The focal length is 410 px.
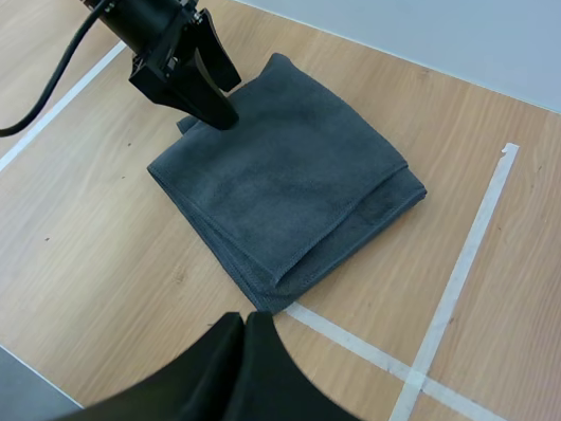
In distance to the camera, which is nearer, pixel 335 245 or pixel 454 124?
pixel 335 245

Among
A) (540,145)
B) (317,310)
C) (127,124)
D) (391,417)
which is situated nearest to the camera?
(391,417)

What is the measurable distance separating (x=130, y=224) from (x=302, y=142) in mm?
177

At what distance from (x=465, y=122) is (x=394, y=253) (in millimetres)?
163

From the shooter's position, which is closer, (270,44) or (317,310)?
(317,310)

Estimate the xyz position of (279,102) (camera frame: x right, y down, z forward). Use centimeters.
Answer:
(0.0, -10.2, 38.8)

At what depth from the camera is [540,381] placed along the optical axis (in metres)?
0.294

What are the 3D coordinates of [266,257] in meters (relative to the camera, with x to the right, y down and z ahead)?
(-0.011, 0.038, 0.328)

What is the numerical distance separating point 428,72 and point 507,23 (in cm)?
9.3

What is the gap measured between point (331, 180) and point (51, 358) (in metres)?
0.274

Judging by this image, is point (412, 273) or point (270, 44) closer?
point (412, 273)

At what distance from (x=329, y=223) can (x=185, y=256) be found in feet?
0.433

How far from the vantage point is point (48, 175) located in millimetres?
422

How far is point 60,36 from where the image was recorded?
0.516 meters

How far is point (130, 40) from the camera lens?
329mm

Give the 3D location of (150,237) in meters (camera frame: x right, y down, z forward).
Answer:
(-0.118, 0.025, 0.378)

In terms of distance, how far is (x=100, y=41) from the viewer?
50.6 cm

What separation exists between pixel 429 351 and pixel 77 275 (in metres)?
0.305

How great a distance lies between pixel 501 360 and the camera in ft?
0.995

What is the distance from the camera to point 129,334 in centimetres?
33.9

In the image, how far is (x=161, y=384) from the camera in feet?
0.233

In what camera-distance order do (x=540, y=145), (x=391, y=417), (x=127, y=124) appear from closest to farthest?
(x=391, y=417), (x=540, y=145), (x=127, y=124)

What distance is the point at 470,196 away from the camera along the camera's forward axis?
36.8 centimetres
